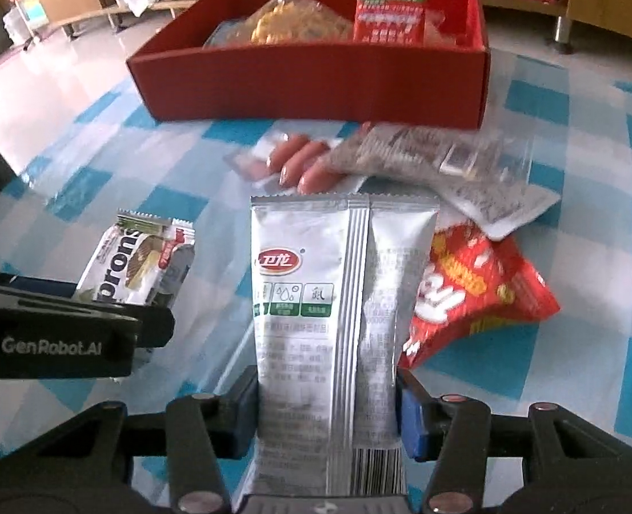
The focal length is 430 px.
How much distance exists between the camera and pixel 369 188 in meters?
0.27

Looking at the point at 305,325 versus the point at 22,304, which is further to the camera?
the point at 305,325

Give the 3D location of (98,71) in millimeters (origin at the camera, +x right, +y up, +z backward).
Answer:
(-703, 608, -1160)

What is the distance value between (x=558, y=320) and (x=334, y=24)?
0.982 feet

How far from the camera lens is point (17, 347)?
8.6 cm

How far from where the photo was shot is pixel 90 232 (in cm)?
29.0

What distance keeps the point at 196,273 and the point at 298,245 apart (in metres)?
0.13

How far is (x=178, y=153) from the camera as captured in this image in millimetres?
322

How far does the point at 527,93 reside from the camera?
0.31m

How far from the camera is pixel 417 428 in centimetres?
9.3

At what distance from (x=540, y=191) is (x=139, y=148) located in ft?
1.02

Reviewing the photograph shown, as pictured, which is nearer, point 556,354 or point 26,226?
point 556,354

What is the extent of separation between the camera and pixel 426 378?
195mm

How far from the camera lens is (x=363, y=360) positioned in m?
0.12

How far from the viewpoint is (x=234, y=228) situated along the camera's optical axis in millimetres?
266

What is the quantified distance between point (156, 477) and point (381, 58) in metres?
0.28

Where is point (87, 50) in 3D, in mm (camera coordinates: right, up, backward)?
(-880, 804, -1333)

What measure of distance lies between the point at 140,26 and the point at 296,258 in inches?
62.48

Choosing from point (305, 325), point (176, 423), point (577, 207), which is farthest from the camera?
point (577, 207)

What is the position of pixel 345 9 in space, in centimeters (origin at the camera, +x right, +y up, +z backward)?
(2.9, 25.8, -39.0)

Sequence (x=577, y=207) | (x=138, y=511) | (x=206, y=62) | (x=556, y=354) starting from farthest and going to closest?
1. (x=206, y=62)
2. (x=577, y=207)
3. (x=556, y=354)
4. (x=138, y=511)

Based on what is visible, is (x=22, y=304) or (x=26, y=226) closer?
(x=22, y=304)

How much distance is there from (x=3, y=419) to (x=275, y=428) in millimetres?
228
